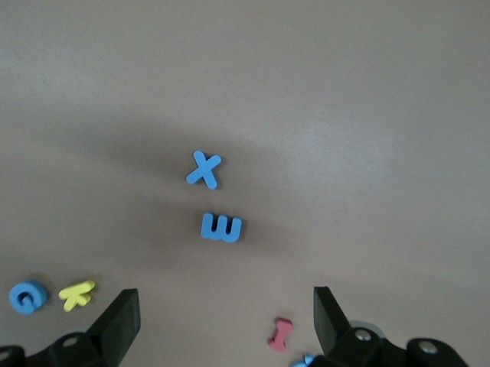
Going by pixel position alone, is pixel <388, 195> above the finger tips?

yes

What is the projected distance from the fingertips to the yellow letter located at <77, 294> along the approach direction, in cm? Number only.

12.3

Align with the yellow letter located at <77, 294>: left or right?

left

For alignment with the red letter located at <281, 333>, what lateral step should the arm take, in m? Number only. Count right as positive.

0.047

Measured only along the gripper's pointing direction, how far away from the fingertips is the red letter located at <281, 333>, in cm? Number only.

11.9

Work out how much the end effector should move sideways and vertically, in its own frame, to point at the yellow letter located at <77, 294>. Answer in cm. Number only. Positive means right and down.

-15.6, 6.4

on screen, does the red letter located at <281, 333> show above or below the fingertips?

below

